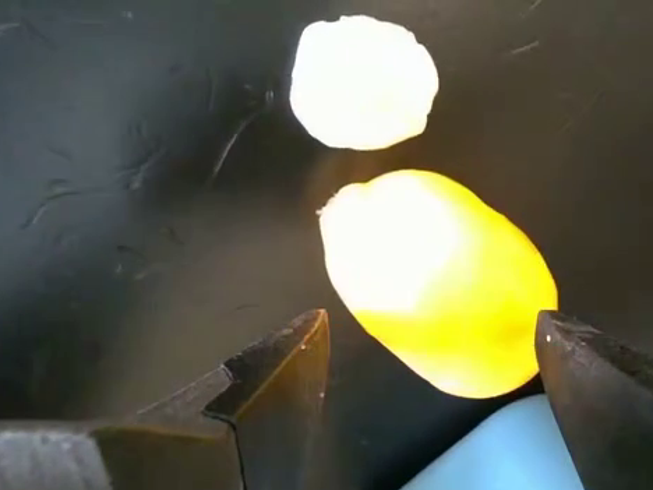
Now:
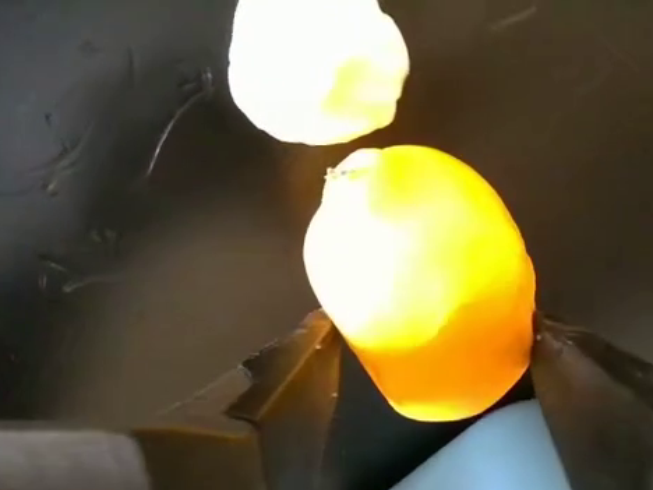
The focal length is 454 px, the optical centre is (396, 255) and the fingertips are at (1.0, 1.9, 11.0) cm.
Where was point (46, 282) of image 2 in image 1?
[121, 270]
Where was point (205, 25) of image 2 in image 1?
[272, 47]
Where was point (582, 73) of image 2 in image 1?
[584, 94]
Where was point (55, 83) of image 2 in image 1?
[146, 98]
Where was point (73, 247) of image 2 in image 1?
[145, 239]
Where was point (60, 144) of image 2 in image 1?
[146, 148]
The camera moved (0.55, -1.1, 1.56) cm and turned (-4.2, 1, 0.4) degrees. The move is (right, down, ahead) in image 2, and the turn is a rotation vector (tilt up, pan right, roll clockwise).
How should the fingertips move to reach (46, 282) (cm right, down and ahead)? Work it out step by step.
Same point in image 1: (121, 270)
Lens distortion: small
With the camera's turn undone = (121, 270) rotated by (4.2, -1, -0.4) degrees = (110, 239)
Disparity in x = 110 − 46 = 64 px
Pixels from centre = 110 − 396 = -286 px
Depth = (focal length × move right − pixels from centre × move ahead) / disparity = (454 × 0.55 − (-286) × 1.56) / 64 = (249.7 − (-446.16)) / 64 = 695.86 / 64 = 10.9 cm
Right of the camera = (x − centre x) × depth / focal length = (46 − 396) × 10.9 / 454 = -8.4 cm
Down from the camera = (y − centre y) × depth / focal length = (282 − 255) × 10.9 / 454 = 0.6 cm
From the fingertips = (right, down, depth) − fingertips = (-8.4, 0.6, 10.9) − (1.0, 1.9, 11.0) = (-9.4, -1.3, -0.1) cm
Is that point where the fingertips would close? no
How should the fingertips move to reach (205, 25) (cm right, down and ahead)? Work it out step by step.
Same point in image 1: (272, 47)
Lens distortion: small
With the camera's turn undone = (272, 47) rotated by (4.2, -1, -0.4) degrees = (257, 5)
Disparity in x = 257 − 205 = 52 px
Pixels from centre = 257 − 396 = -139 px
Depth = (focal length × move right − pixels from centre × move ahead) / disparity = (454 × 0.55 − (-139) × 1.56) / 52 = (249.7 − (-216.84)) / 52 = 466.54 / 52 = 9.0 cm
Right of the camera = (x − centre x) × depth / focal length = (205 − 396) × 9.0 / 454 = -3.8 cm
Down from the camera = (y − centre y) × depth / focal length = (25 − 255) × 9.0 / 454 = -4.6 cm
From the fingertips = (right, down, depth) − fingertips = (-3.8, -4.6, 9.0) − (1.0, 1.9, 11.0) = (-4.8, -6.5, -2.0) cm
Is that point where the fingertips would close? no
